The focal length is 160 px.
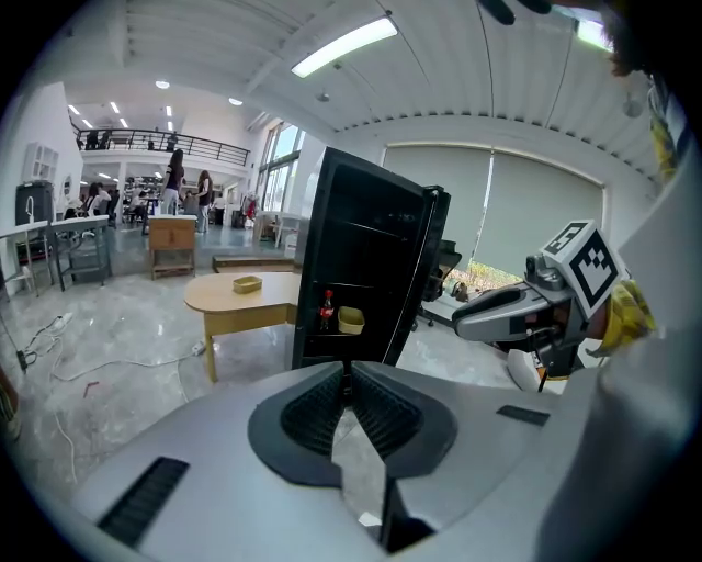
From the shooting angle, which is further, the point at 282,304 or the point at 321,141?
the point at 321,141

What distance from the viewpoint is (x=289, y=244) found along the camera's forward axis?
9.631 feet

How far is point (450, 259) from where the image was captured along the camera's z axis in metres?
1.780

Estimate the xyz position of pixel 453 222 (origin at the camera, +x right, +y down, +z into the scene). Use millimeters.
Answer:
(1403, -814, 1959)

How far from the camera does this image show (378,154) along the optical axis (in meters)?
2.369

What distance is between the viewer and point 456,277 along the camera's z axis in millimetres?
2064

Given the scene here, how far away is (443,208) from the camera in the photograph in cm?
45.3

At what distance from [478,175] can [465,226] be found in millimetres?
776

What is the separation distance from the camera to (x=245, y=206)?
183.81 inches

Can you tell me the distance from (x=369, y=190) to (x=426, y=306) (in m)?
2.153

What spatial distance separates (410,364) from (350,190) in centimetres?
130.9

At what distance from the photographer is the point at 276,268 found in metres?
2.485

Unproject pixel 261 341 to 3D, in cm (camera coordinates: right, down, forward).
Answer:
(-62.5, 42.3, 105.5)

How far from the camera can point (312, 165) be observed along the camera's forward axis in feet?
10.478

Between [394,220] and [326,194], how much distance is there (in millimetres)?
276

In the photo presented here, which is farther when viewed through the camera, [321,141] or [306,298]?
[321,141]

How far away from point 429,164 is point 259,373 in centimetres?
311.4

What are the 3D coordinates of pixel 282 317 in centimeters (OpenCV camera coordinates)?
(-34.6, 18.3, 80.6)

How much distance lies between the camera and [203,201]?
2.708 meters

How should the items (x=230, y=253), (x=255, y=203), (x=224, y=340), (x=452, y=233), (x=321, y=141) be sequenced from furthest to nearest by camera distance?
(x=255, y=203) > (x=321, y=141) > (x=230, y=253) > (x=452, y=233) > (x=224, y=340)

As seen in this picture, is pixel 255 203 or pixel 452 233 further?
pixel 255 203

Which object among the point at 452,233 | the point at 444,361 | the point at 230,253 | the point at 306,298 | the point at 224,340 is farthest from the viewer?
the point at 230,253

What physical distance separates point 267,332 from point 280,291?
482mm
